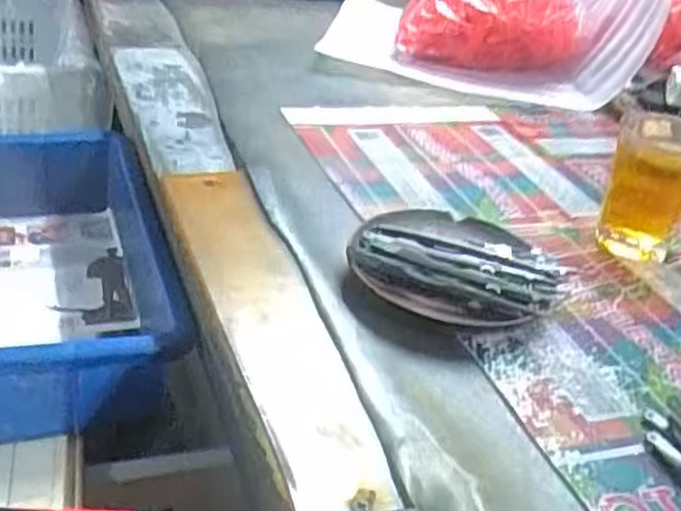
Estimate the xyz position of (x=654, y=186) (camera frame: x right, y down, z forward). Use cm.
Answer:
(19.8, -4.3, 48.0)

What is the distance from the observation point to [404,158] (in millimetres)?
570

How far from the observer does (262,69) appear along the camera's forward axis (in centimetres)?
67.7

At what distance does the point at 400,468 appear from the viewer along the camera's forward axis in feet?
1.00

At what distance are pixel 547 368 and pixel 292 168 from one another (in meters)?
0.24

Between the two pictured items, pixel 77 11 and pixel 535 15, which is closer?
pixel 535 15

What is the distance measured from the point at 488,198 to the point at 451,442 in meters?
0.24

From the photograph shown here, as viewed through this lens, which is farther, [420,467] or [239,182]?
[239,182]

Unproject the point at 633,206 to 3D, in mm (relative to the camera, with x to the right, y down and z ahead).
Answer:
(189, -32, 491)

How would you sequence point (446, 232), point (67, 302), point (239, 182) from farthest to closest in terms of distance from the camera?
1. point (67, 302)
2. point (239, 182)
3. point (446, 232)

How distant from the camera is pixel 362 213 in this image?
490 mm

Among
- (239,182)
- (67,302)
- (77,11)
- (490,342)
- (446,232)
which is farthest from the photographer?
(77,11)

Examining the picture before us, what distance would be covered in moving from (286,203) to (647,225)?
0.771ft

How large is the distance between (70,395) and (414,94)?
0.42 metres

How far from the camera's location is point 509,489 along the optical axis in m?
0.31

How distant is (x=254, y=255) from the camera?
0.42 metres

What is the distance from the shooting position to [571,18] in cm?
73.2

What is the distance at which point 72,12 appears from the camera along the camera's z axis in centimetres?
101.8

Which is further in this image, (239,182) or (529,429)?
(239,182)

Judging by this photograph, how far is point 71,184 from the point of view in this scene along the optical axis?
0.61 metres

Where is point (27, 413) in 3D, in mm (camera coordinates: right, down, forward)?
(-176, 89, 414)

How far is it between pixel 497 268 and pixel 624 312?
0.09 meters

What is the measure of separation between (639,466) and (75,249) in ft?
1.45
